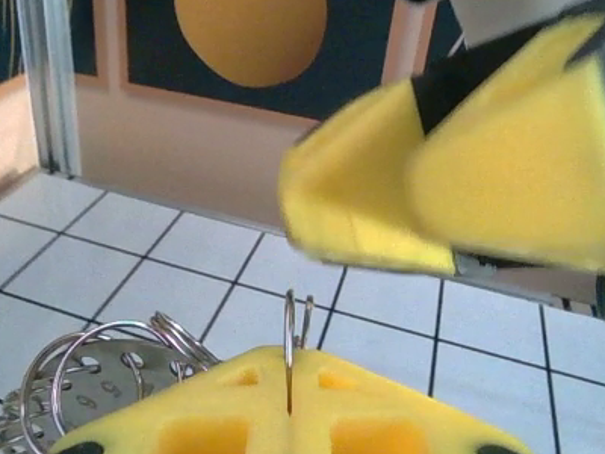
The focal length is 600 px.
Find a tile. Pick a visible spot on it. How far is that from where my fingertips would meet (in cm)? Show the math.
Where the fingertips would meet: at (285, 380), depth ≈ 9.4 cm
Tile: at (502, 392), depth ≈ 50.6 cm
Ahead = object depth - fingertip depth = 50.6 - 9.4 = 41.2 cm
Right of the fingertips ≈ 19.1 cm
Down from the fingertips ≈ 16.2 cm
Distance = sqrt(ahead^2 + right^2 + down^2) = sqrt(41.2^2 + 19.1^2 + 16.2^2) = 48.2 cm
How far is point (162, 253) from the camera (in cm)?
63.1
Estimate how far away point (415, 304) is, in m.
0.59
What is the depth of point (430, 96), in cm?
17.6
